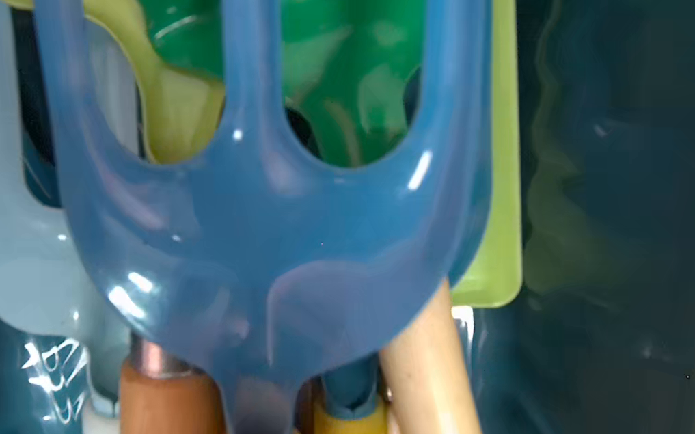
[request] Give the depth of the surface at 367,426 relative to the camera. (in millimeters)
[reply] Roughly 97 millimetres
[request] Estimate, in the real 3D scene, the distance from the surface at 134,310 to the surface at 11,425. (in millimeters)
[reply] Roughly 103 millimetres
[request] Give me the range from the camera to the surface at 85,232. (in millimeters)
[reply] Roughly 75 millimetres
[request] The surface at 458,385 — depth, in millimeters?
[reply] Roughly 94 millimetres
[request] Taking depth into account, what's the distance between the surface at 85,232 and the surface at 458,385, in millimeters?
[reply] Roughly 76 millimetres
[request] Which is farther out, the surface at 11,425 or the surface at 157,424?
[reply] The surface at 11,425
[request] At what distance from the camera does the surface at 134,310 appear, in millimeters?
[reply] Roughly 78 millimetres
